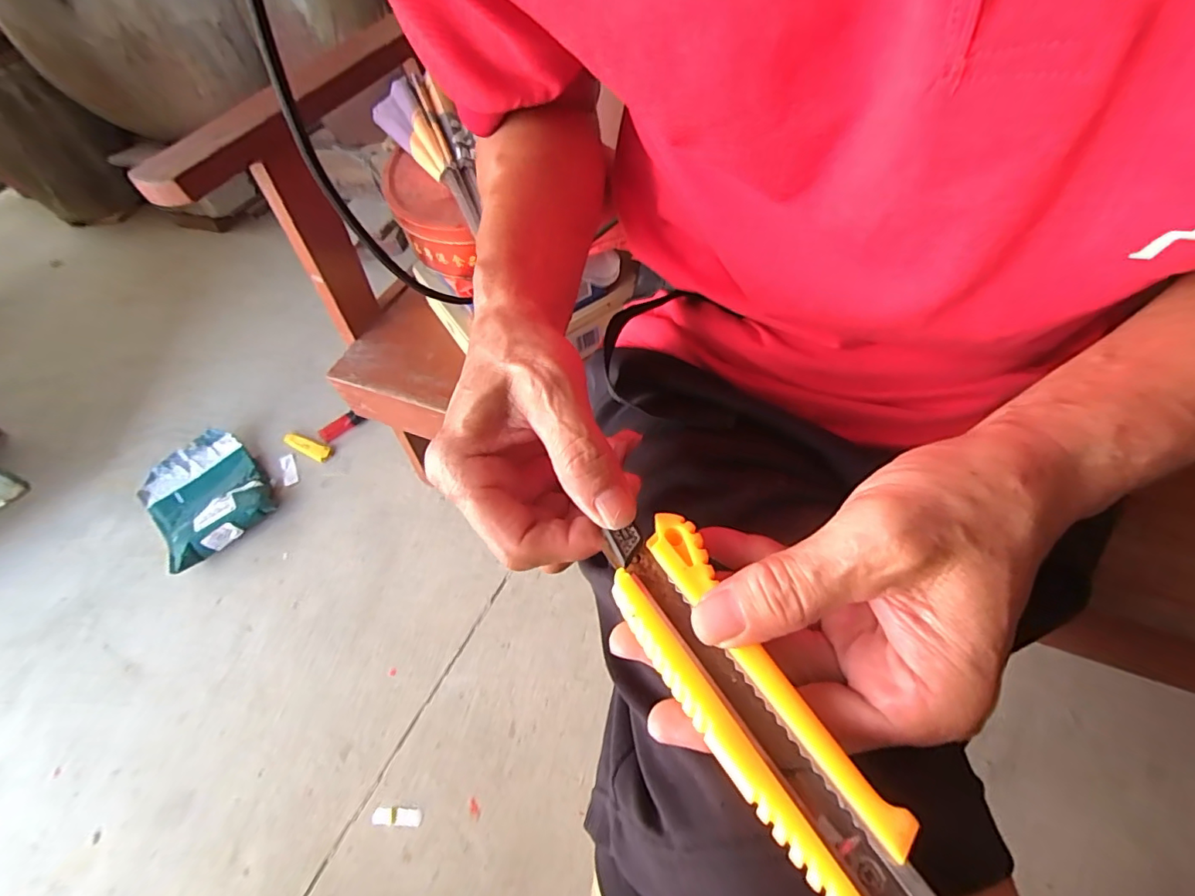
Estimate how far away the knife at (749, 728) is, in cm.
16.9
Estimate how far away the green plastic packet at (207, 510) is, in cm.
101.7
